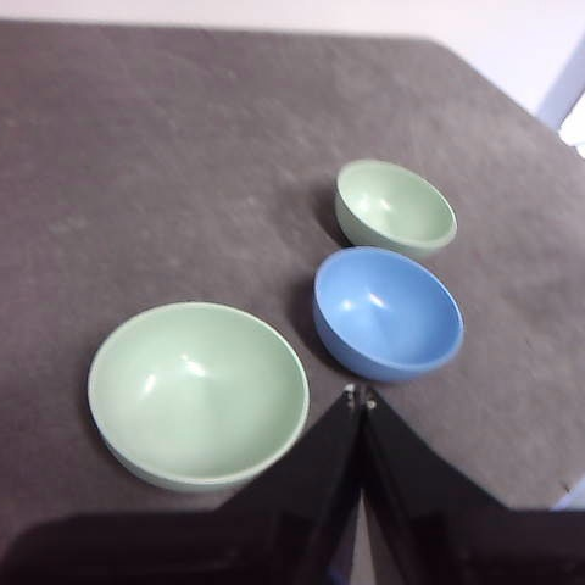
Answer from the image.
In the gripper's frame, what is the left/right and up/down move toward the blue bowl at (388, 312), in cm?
right 2.8 centimeters, down 13.5 centimeters
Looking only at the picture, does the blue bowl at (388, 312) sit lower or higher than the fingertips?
higher
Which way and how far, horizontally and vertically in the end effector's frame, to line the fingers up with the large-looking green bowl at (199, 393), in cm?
left 11.8 centimeters, down 14.1 centimeters
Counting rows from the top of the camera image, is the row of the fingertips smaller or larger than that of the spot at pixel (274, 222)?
larger
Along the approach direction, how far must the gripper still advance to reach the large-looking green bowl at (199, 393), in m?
0.243 meters
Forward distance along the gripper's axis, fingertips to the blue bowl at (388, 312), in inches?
15.2 inches
